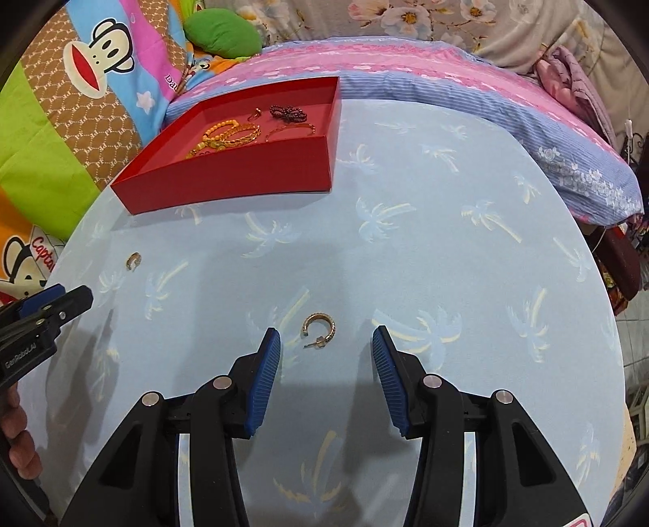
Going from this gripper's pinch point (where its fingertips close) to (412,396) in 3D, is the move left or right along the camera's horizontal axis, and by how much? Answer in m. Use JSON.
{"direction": "right", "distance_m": 0.027}

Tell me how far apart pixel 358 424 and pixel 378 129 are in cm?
29.0

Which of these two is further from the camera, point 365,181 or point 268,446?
point 365,181

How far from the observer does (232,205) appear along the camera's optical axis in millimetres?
202

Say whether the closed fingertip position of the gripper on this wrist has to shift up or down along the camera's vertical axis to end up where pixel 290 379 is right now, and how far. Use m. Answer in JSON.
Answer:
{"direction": "down", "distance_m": 0.019}

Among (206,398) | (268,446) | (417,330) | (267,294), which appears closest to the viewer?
(206,398)

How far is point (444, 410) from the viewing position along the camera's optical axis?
61 millimetres

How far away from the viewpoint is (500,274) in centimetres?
13.9

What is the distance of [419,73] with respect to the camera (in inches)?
13.83

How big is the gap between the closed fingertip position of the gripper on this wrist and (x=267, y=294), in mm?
49

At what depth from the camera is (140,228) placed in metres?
0.209

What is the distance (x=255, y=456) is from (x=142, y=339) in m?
0.113

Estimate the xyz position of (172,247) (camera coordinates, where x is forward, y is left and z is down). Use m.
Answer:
(0.185, 0.129, -0.022)

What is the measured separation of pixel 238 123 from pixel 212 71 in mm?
500

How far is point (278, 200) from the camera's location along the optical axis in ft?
0.649

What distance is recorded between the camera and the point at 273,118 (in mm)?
311

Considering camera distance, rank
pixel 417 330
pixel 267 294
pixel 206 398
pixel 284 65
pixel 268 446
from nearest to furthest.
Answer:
1. pixel 206 398
2. pixel 268 446
3. pixel 417 330
4. pixel 267 294
5. pixel 284 65

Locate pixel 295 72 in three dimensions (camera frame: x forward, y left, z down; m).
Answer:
(0.388, 0.060, -0.406)

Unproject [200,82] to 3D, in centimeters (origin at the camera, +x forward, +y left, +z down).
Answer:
(49.5, 35.8, -54.5)

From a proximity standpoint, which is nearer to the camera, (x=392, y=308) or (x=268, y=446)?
(x=268, y=446)

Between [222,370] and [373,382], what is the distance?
0.083m

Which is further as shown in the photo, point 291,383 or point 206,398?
point 291,383

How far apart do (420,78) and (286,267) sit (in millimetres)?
427

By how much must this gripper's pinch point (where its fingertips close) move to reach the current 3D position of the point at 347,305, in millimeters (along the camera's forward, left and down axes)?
(12, -11, -18)

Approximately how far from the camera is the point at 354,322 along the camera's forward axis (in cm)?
13.6

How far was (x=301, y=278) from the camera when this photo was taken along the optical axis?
0.155 meters

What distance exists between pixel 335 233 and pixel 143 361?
163 millimetres
